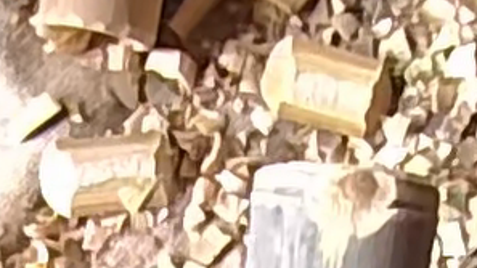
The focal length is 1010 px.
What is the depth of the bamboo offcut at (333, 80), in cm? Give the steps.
Endpoints: (264, 68), (390, 107)
Real size ~ 6.4 cm
Apparent size = sqrt((390 - 264)**2 + (107 - 68)**2) = 132 px
Depth = focal length * real size / apparent size = 1010 * 6.4 / 132 = 49.0 cm
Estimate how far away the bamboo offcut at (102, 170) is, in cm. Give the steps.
Endpoints: (38, 179), (167, 172)
Real size ~ 6.0 cm
Apparent size = sqrt((167 - 38)**2 + (179 - 172)**2) = 129 px
Depth = focal length * real size / apparent size = 1010 * 6.0 / 129 = 47.0 cm
